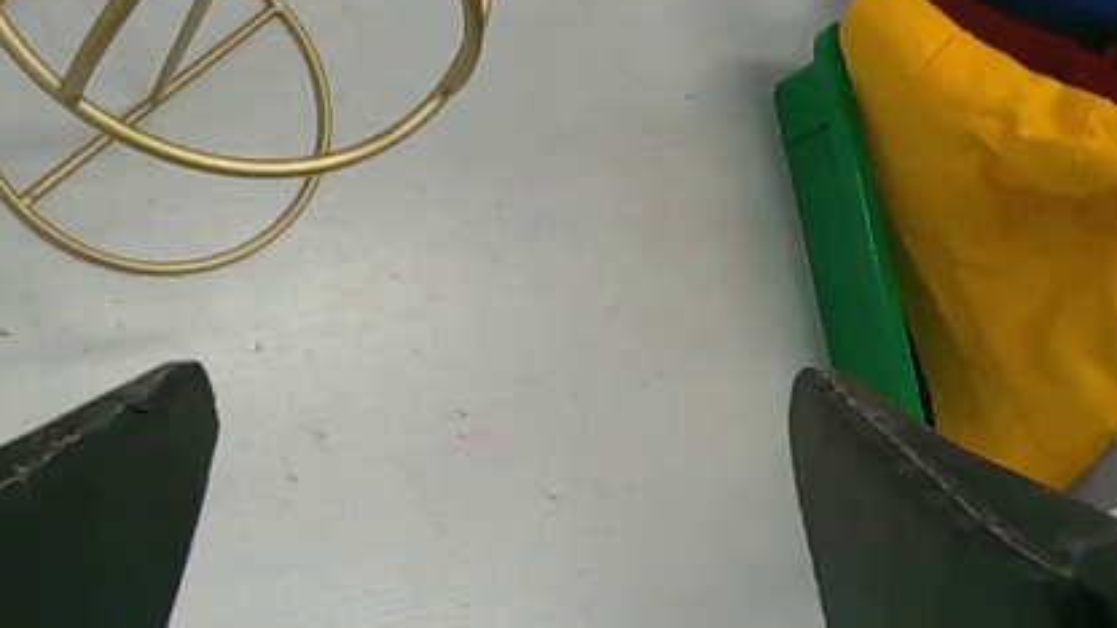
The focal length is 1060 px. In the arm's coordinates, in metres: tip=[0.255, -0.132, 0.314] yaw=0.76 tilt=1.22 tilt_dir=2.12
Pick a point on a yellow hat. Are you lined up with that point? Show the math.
Yellow hat: pixel (1067, 229)
Spot straight below the gripper: (136, 501)
Gap right in the image ≈ 0.357 m
Gap up in the image ≈ 0.123 m
Image right, in the arm's axes = (cos(yaw), sin(yaw)) = (cos(0.76), sin(0.76)) = (0.725, 0.689)
Image up, in the arm's axes = (-sin(yaw), cos(yaw)) = (-0.689, 0.725)
Move = gap right × image right + gap up × image up = 0.357 × (0.725, 0.689) + 0.123 × (-0.689, 0.725) = (0.174, 0.335) m
Target = tip + move = (0.255, -0.132) + (0.174, 0.335) = (0.429, 0.203) m
Distance to move = √(0.174² + 0.335²) = 0.377 m
Lined up (within 0.02 m)? 0.377 ≥ 0.02, so no
